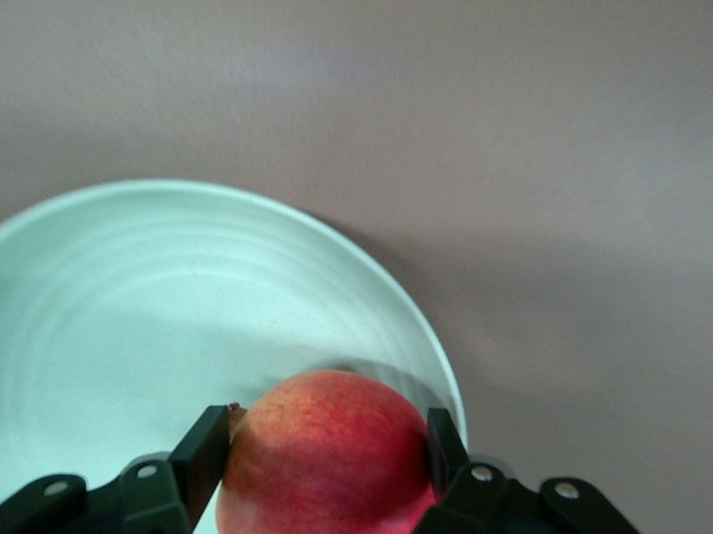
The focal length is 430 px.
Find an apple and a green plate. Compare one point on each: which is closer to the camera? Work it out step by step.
Apple: pixel (329, 456), depth ≈ 12.8 cm
Green plate: pixel (168, 313), depth ≈ 18.0 cm
Comparison: 12.8 < 18.0
Closer: apple
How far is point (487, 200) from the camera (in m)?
0.177
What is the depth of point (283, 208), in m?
0.159
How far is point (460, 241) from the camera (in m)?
0.180
